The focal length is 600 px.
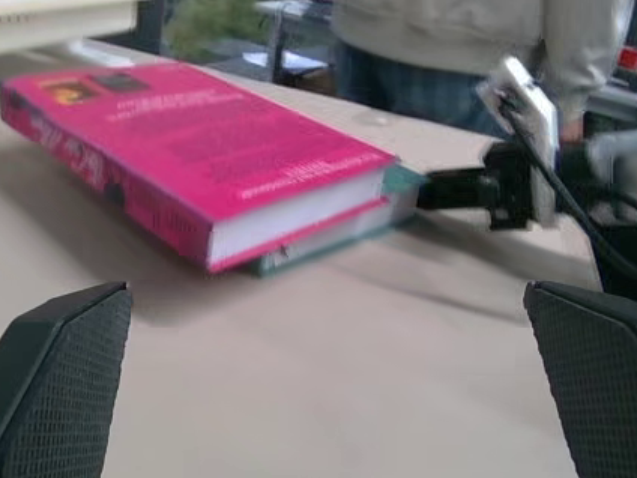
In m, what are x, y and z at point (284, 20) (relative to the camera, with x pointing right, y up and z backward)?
(-0.074, 0.468, -1.274)

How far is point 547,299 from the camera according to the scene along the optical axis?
0.100 meters

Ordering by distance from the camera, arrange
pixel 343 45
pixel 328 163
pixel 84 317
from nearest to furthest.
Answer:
pixel 84 317, pixel 328 163, pixel 343 45

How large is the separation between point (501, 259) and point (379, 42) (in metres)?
0.590

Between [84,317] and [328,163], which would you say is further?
[328,163]

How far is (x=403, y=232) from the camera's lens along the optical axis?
430 millimetres

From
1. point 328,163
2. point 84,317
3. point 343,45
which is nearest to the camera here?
point 84,317

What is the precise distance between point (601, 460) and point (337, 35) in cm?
95.3

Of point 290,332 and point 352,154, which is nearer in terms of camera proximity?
point 290,332

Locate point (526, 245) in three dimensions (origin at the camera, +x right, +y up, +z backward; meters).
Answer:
(0.152, -0.005, -0.444)

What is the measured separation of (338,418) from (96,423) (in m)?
0.189

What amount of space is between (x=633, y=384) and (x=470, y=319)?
27.8 centimetres

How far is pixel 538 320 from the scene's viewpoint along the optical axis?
10.3cm

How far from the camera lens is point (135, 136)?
36.2 centimetres

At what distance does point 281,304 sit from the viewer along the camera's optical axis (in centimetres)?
32.8

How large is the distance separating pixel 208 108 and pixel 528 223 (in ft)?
0.791

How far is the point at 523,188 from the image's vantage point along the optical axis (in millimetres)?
414

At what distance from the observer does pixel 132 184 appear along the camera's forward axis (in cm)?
32.3

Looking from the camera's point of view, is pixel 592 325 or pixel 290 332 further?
pixel 290 332

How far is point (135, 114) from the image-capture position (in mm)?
391

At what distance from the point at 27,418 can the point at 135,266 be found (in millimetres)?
284

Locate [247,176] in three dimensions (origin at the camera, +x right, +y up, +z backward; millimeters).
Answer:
(-41, 35, -337)

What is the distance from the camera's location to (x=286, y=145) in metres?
0.389
